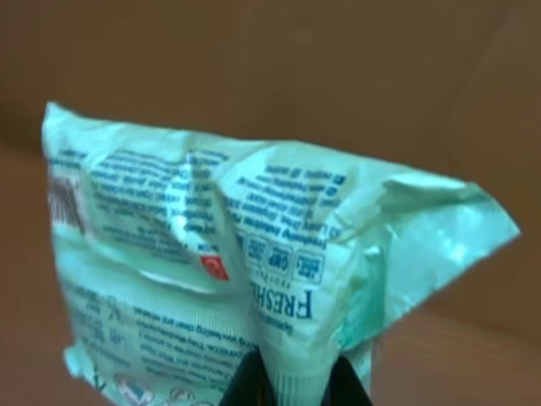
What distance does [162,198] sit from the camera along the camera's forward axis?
0.320 feet

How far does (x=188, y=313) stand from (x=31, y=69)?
422mm

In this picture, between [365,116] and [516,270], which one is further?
[516,270]

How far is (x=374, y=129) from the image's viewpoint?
36.0 cm

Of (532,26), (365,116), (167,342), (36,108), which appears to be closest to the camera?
(167,342)

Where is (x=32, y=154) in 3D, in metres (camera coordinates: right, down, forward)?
(-0.227, -0.047, 0.515)

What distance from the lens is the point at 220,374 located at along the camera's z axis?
4.10 inches

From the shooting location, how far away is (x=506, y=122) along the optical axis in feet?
1.04

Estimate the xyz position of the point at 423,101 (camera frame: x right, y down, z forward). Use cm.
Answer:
(9.9, -6.5, 32.8)

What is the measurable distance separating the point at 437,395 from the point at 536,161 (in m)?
0.20

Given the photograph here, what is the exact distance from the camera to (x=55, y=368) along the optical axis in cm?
39.8

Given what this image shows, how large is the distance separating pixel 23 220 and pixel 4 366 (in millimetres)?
131

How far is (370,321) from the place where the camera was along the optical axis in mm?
91

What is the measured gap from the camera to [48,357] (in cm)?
40.2

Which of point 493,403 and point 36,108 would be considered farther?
point 36,108

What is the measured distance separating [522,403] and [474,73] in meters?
0.28

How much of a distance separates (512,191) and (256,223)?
12.56 inches

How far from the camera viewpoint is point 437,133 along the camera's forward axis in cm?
34.3

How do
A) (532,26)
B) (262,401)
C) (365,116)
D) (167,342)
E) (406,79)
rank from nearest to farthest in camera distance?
(262,401)
(167,342)
(532,26)
(406,79)
(365,116)

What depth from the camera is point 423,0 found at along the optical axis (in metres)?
0.28

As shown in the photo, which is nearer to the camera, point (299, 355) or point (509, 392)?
point (299, 355)

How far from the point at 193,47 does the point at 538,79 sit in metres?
0.23

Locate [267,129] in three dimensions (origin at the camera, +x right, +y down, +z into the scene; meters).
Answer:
(-0.002, -0.057, 0.399)
